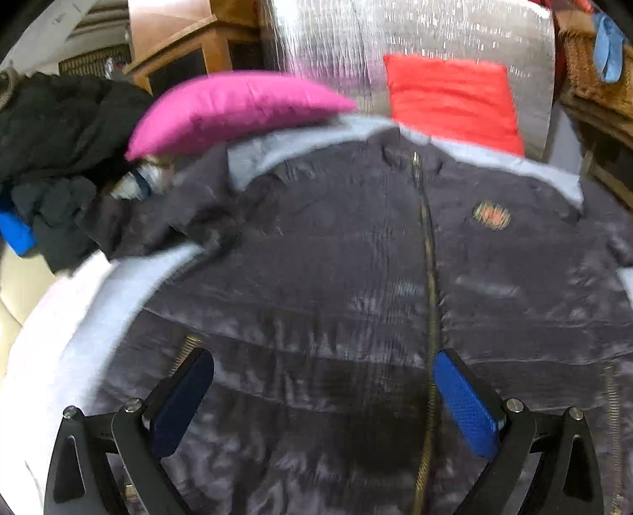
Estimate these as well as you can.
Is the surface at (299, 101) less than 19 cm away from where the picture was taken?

no

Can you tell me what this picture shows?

A dark zip-up jacket is spread out on a light-covered surface with a pink pillow and a red cushion behind it, and two black gripper fingers with blue pads reach in from the bottom.

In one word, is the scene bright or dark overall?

Bright

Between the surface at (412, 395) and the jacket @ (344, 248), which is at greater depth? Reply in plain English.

That would be the jacket @ (344, 248).

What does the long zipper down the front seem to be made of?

Brass-coloured metal

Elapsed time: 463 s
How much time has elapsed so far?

463 seconds have elapsed.

